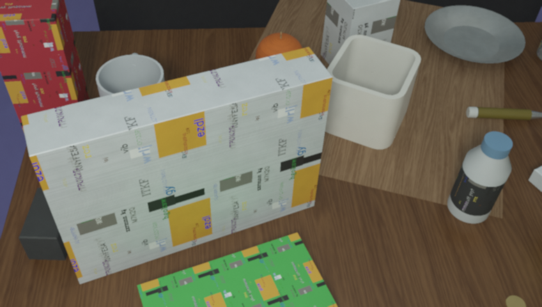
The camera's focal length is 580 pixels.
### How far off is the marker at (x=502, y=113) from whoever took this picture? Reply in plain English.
From where the picture was taken, the marker at (x=502, y=113) is about 805 millimetres away.

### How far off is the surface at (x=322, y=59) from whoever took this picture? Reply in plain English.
From where the picture was taken, the surface at (x=322, y=59) is about 896 millimetres away.

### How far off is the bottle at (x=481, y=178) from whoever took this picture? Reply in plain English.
From where the picture was taken, the bottle at (x=481, y=178) is about 634 millimetres away.

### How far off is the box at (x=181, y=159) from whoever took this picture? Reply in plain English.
From where the picture was taken, the box at (x=181, y=159) is about 545 millimetres away.

